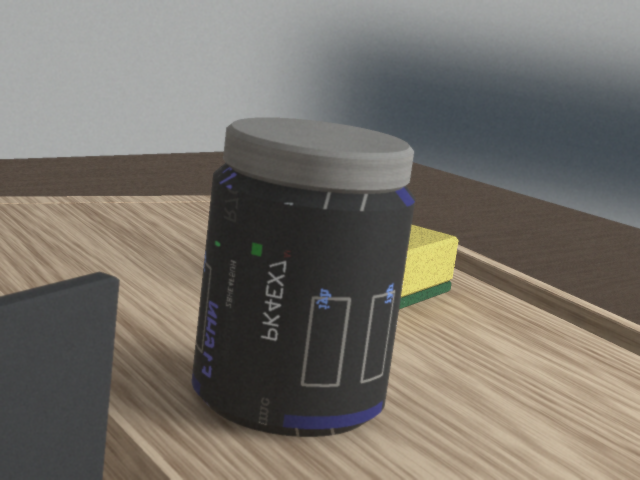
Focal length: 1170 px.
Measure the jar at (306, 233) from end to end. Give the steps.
Actual span ≈ 12.5 cm
Endpoints: (278, 434), (323, 122)
Span in pixels = sqrt((323 - 278)^2 + (434 - 122)^2) = 315 px
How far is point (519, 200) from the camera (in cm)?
597.7
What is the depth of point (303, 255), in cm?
41.4
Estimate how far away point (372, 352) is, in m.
0.437
